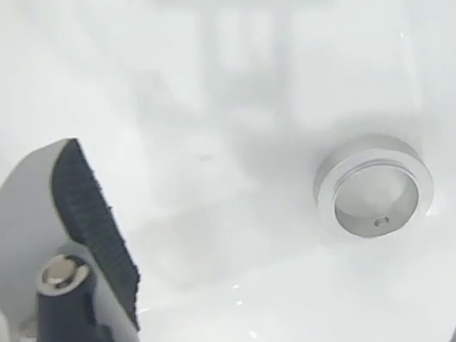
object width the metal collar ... 0.047 metres.
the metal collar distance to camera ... 0.164 metres.
